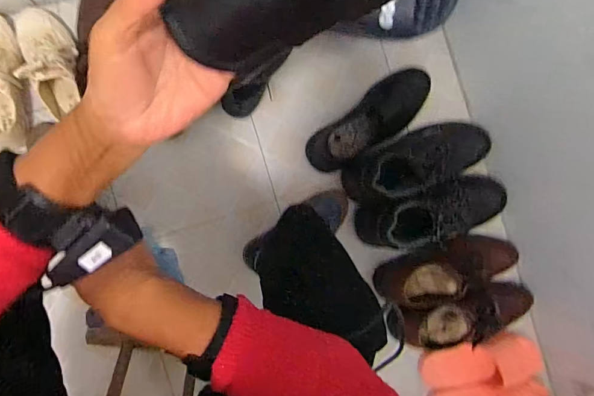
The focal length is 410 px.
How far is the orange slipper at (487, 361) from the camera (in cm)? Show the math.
Edges: (424, 383), (539, 351)
Actual span across the view ≈ 23.6 cm
Span in the image = sqrt((539 - 424)^2 + (383 - 351)^2) = 119 px
Depth = focal length * actual span / span in the image = 410 * 23.6 / 119 = 81.3 cm
